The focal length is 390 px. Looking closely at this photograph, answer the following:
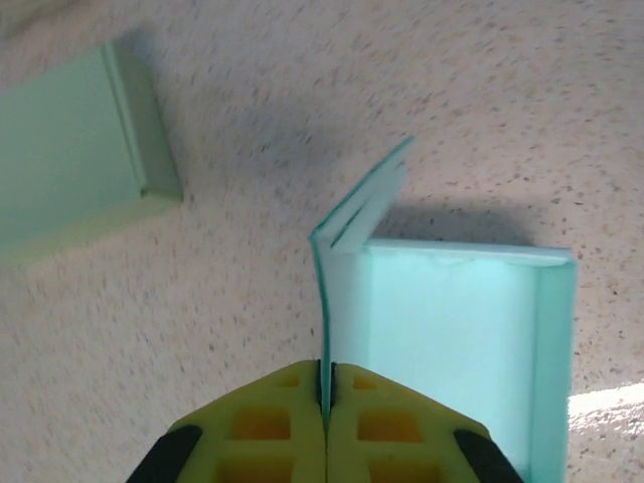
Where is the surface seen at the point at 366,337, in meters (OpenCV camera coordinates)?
(0.028, 0.060, 0.243)

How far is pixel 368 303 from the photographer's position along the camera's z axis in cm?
24.3

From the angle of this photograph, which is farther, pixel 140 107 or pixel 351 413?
pixel 140 107

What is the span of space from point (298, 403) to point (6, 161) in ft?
0.954

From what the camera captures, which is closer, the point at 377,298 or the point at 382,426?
the point at 382,426

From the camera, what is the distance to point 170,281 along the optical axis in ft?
0.913

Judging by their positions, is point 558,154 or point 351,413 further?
point 558,154

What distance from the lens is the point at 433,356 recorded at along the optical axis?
0.773 ft

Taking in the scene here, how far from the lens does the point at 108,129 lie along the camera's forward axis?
243 millimetres

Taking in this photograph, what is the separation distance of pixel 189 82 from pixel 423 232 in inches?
7.61

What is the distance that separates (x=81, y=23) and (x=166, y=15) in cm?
7.3

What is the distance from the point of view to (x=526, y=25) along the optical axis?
0.232 m

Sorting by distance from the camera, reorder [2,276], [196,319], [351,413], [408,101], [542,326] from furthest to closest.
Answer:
1. [2,276]
2. [196,319]
3. [408,101]
4. [542,326]
5. [351,413]

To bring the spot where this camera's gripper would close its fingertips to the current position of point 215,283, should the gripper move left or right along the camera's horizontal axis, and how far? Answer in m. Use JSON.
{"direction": "left", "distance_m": 0.075}

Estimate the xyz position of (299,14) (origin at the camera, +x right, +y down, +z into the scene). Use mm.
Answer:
(-15, -152, 261)

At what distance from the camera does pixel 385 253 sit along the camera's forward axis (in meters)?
0.240

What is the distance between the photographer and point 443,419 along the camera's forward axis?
6.5 cm

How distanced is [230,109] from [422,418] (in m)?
0.251

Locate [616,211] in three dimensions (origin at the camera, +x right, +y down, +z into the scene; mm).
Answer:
(168, -17, 221)

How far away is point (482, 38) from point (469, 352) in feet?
0.624

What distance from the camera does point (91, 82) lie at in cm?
24.6

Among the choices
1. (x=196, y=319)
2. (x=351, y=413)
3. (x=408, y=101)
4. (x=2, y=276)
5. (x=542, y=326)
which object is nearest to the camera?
(x=351, y=413)

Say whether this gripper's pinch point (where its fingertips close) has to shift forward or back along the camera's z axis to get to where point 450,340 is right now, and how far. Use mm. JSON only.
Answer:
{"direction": "forward", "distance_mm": 141}

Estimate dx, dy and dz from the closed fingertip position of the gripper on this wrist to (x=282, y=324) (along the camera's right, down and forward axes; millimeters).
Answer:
(-28, 21, 168)

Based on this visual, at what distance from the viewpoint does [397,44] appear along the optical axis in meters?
0.248

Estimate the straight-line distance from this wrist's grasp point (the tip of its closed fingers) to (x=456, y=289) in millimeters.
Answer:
162

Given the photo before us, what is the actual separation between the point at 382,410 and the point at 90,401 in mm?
302
